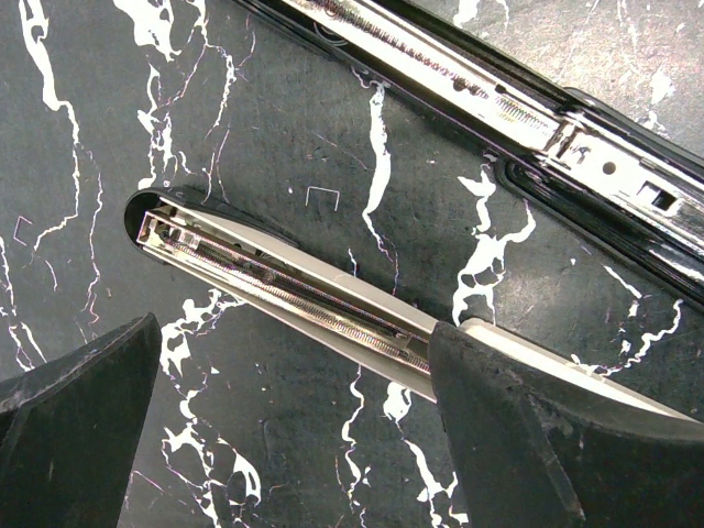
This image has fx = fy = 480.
Q: checking depth order, the spot at column 14, row 449 or the spot at column 164, row 386 nearer the camera?
A: The spot at column 14, row 449
Q: the spot at column 420, row 98 vs the spot at column 696, row 354, which is further away
A: The spot at column 696, row 354
Q: the spot at column 265, row 61 further from lens than the spot at column 293, row 381
A: No
Q: I want to know how far the spot at column 385, row 125 is from the camera. No need to be exact.
A: 18 cm
Q: In the actual world, the spot at column 420, row 98 is how far from the spot at column 293, row 381? No need to be exact.
A: 13 cm
Q: Can you estimate how far the spot at column 164, row 386 is from the spot at column 385, row 125? No need to be exact.
A: 16 cm
